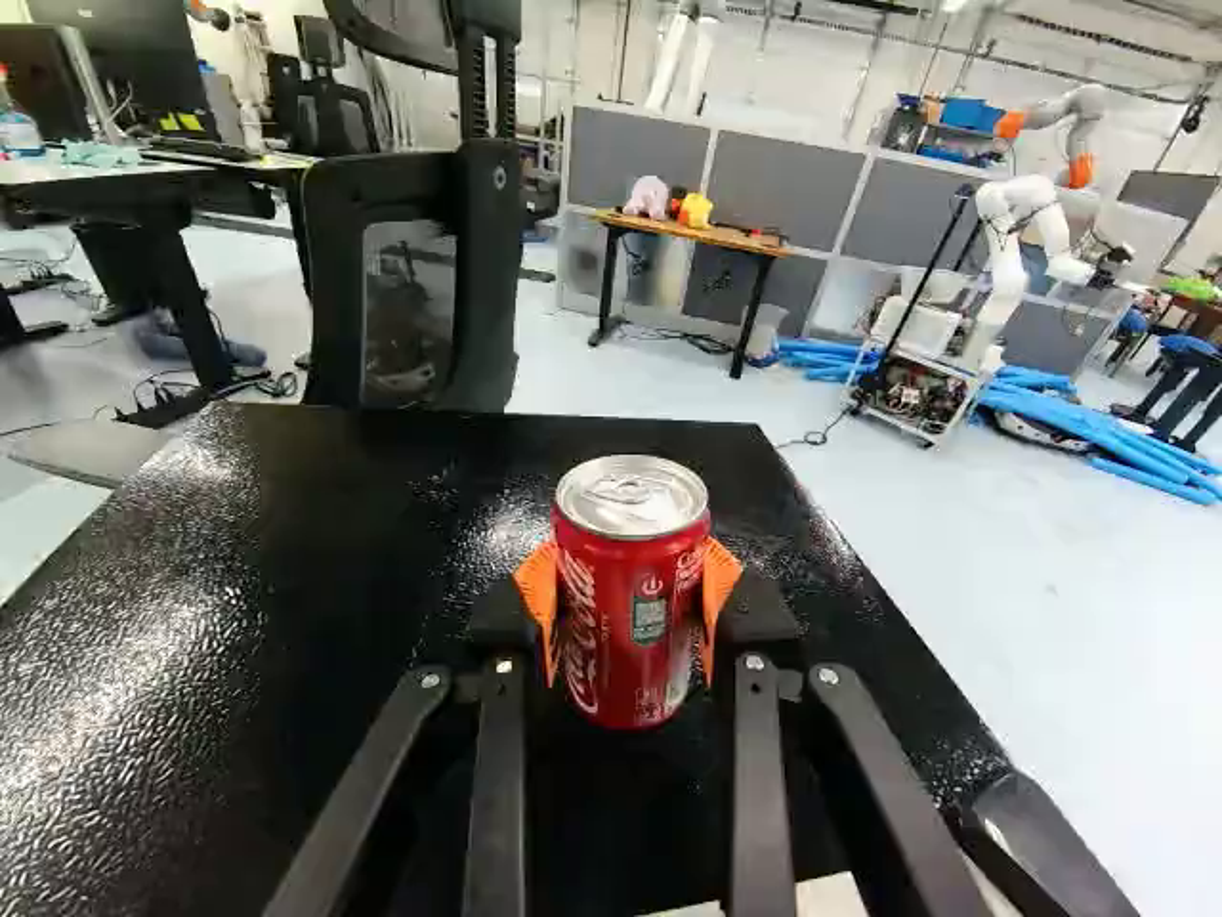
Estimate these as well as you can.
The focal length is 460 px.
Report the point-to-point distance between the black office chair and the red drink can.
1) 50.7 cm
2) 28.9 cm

1)

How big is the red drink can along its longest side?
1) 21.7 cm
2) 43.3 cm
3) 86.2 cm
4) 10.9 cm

4)

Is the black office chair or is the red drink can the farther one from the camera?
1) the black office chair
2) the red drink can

1)

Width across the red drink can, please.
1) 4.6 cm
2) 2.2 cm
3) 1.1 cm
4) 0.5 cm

1)

